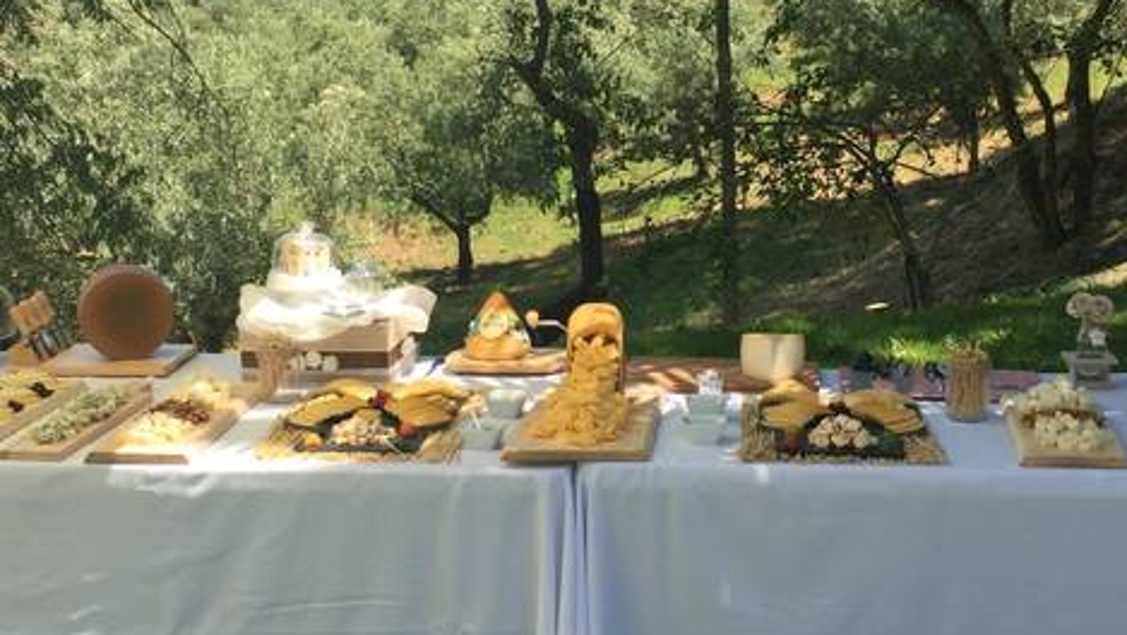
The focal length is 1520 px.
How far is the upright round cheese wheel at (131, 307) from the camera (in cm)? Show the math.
Edges: (76, 312), (175, 312)
Physical span ~ 23.3 cm
Apparent span = 175 - 76 = 99 px
Depth = focal length * physical span / apparent span = 1520 * 23.3 / 99 = 357.7 cm
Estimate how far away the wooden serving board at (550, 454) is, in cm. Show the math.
Edges: (505, 438), (656, 430)
Physical span ~ 28.1 cm
Apparent span = sqrt((656 - 505)**2 + (438 - 430)**2) = 151 px
Depth = focal length * physical span / apparent span = 1520 * 28.1 / 151 = 282.9 cm
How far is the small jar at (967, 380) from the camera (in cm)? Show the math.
Edges: (967, 346), (967, 422)
Physical span ~ 15.2 cm
Apparent span = 422 - 346 = 76 px
Depth = focal length * physical span / apparent span = 1520 * 15.2 / 76 = 304.0 cm
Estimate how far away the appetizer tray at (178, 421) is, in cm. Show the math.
Edges: (88, 461), (247, 403)
Physical span ~ 33.1 cm
Apparent span = sqrt((247 - 88)**2 + (461 - 403)**2) = 169 px
Depth = focal length * physical span / apparent span = 1520 * 33.1 / 169 = 297.7 cm
